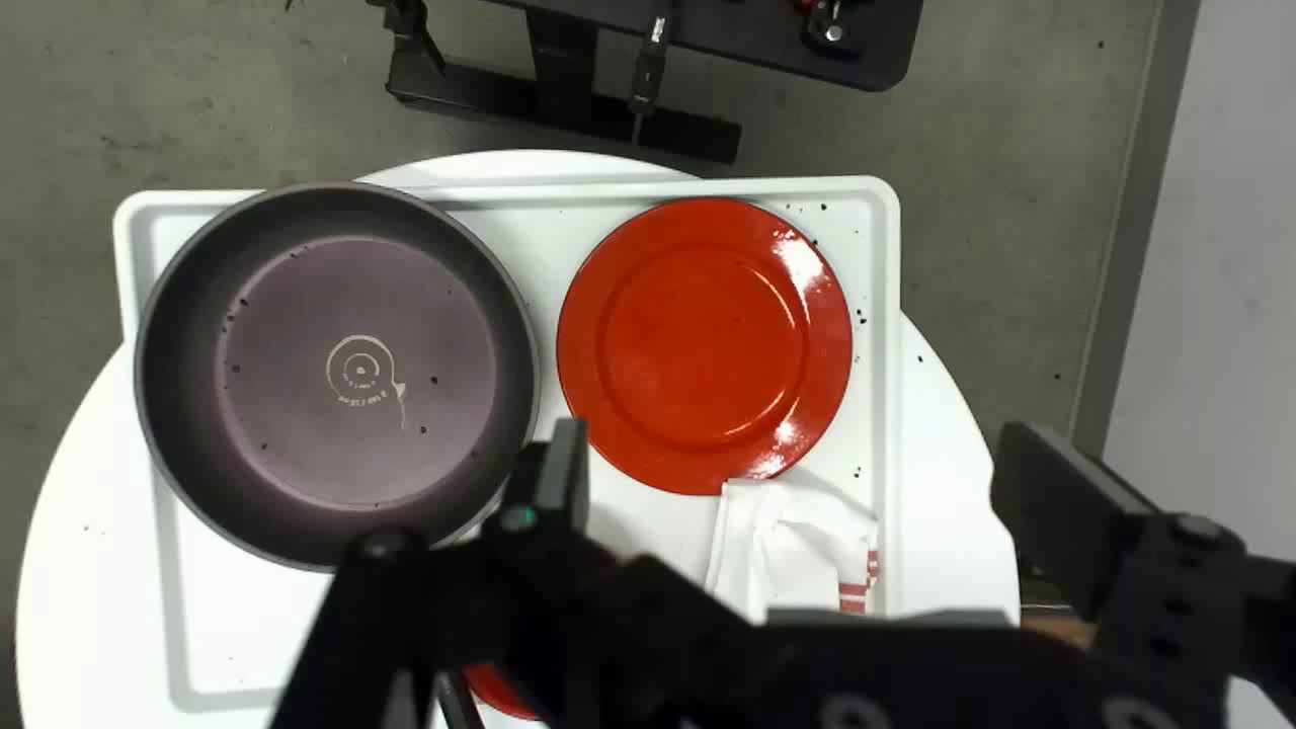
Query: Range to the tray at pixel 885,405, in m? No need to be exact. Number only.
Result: 0.67
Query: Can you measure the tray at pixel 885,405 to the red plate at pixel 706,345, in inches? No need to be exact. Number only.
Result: 7
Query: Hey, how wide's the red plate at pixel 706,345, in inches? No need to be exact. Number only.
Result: 10
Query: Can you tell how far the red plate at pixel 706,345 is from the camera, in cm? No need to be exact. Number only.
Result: 65
